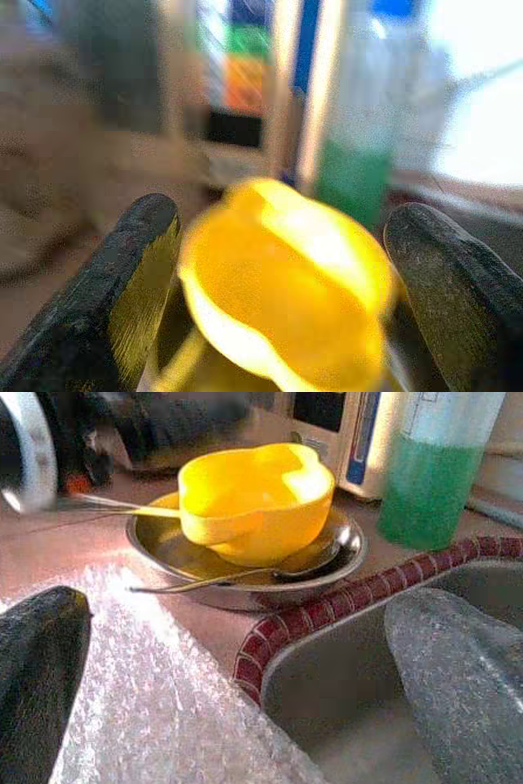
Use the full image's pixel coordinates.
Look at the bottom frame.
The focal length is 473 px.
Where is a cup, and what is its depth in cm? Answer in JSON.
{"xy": [258, 499], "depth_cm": 37.2}
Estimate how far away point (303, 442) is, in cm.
43.8
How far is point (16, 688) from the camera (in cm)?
6.5
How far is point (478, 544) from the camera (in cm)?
38.3
